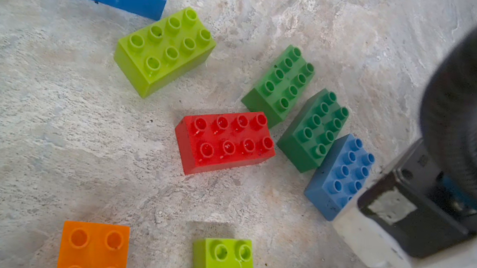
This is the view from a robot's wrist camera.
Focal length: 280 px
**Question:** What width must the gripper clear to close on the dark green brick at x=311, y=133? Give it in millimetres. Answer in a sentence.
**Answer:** From the image, the width of the dark green brick at x=311, y=133 is estimated at 32 mm.

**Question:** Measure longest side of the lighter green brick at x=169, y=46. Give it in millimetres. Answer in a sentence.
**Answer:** The length of the lighter green brick at x=169, y=46 is about 64 mm.

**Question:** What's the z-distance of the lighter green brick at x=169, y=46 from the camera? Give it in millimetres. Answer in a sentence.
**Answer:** The z-distance from the camera to the lighter green brick at x=169, y=46 is 174 mm.

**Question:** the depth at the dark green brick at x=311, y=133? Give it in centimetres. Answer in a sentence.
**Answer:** The distance from the camera to the dark green brick at x=311, y=133 is 21 cm.

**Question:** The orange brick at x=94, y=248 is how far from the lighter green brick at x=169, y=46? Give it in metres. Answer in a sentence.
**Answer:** A string stretched from the lighter green brick at x=169, y=46 to the orange brick at x=94, y=248 would measure 0.12 m.

